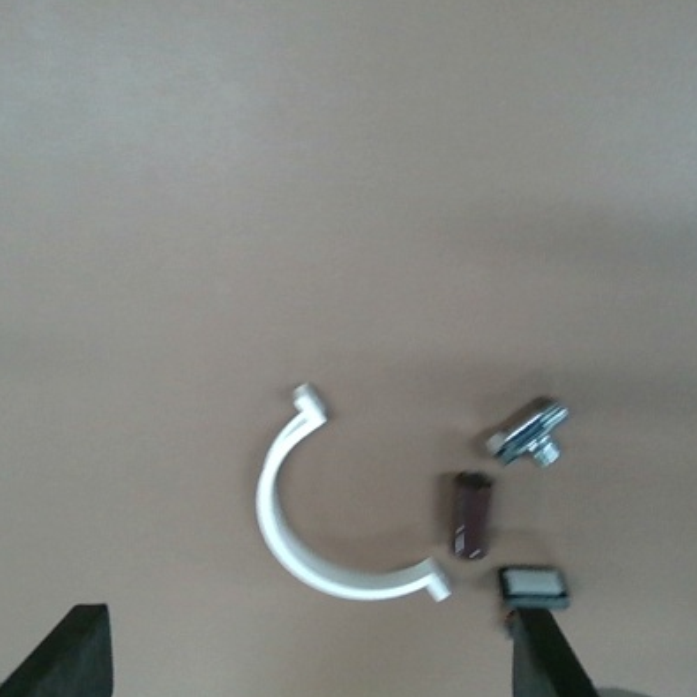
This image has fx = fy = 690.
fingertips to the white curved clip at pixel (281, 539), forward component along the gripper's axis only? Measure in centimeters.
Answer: roughly 35.1 centimeters
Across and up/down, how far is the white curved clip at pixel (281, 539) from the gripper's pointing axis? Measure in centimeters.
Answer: 4.6 centimeters left / 8.5 centimeters down
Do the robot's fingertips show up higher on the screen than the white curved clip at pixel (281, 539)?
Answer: no
